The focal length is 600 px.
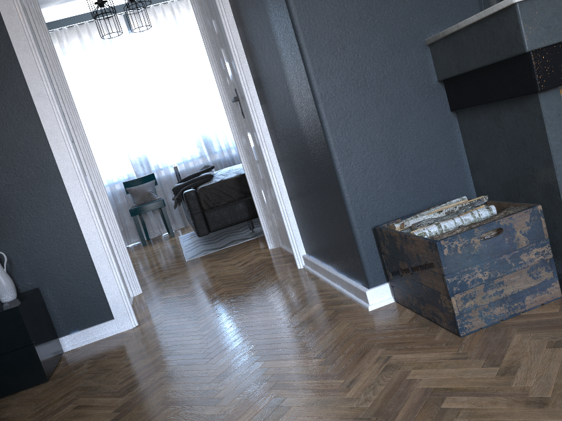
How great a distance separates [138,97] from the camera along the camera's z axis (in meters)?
7.65

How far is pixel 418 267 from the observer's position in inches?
79.6

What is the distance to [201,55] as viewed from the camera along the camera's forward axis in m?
7.76

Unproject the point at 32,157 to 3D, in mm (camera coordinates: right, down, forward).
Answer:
(-1307, -279, 3201)

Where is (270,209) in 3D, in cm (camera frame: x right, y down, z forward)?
(-8, -1, 433)

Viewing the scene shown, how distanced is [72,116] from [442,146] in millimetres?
2675

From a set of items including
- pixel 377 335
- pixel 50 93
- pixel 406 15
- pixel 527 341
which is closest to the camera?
pixel 527 341

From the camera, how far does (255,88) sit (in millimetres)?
3372

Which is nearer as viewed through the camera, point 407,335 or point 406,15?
point 407,335

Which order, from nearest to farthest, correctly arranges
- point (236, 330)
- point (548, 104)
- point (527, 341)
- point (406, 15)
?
point (527, 341), point (548, 104), point (406, 15), point (236, 330)

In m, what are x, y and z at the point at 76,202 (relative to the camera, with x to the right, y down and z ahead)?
(-1.09, -0.04, 3.22)

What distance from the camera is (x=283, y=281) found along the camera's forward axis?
10.9ft

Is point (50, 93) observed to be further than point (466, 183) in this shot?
Yes

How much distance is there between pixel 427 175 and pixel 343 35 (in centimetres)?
65

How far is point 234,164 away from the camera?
7.89 m

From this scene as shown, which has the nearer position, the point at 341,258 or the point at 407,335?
the point at 407,335

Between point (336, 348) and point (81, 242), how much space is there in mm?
1767

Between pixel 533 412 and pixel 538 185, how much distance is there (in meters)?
0.95

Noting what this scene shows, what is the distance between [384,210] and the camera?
240cm

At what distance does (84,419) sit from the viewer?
2.17 metres

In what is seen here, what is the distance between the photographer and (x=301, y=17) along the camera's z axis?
229cm

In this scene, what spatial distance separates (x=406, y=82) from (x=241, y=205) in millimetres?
2950

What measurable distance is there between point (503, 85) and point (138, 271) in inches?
158
